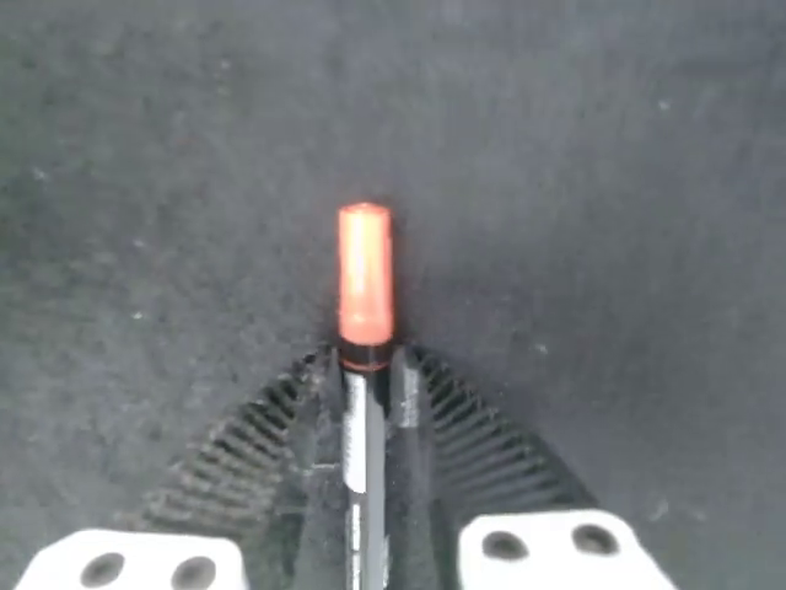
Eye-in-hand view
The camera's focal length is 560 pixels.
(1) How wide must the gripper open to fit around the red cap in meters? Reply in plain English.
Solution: The estimated width of the red cap is 0.010 m.
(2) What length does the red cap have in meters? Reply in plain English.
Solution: The physical length of the red cap comes to roughly 0.027 m.
